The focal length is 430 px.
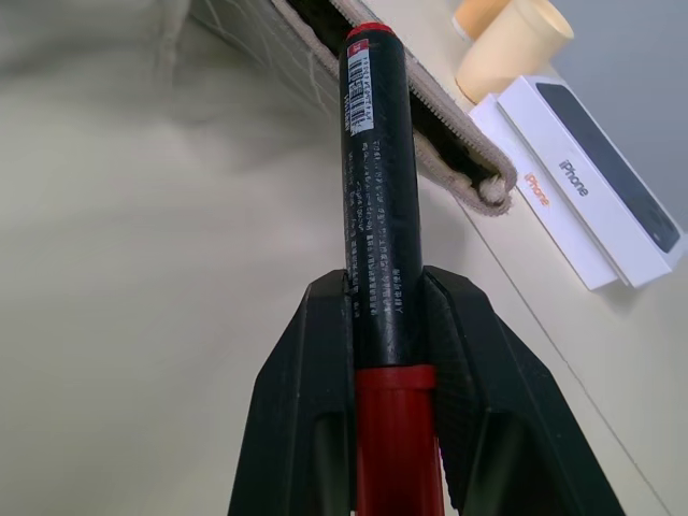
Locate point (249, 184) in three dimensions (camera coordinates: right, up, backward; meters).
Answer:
(-0.042, 0.035, -0.201)

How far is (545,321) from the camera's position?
0.920ft

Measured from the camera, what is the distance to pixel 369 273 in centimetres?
8.8

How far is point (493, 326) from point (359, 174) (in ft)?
0.152

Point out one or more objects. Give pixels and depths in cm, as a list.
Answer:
- red marker (378, 205): 9.4 cm

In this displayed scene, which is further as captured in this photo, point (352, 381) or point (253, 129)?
point (253, 129)

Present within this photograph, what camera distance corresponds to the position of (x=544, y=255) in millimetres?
327

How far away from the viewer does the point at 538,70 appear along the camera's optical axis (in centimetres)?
37.2

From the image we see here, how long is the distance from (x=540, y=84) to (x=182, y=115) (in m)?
0.291

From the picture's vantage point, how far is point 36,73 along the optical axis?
17.0 cm

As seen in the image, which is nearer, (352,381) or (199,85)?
(352,381)

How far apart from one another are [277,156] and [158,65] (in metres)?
0.071

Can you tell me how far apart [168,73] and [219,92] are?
0.083 ft

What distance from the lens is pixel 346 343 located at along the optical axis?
6.8 centimetres

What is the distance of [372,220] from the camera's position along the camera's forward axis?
3.64 inches

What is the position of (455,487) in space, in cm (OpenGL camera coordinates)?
(1.8, -3.6, -6.6)

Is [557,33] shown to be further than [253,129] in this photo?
Yes

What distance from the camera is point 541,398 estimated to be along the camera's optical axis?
61mm
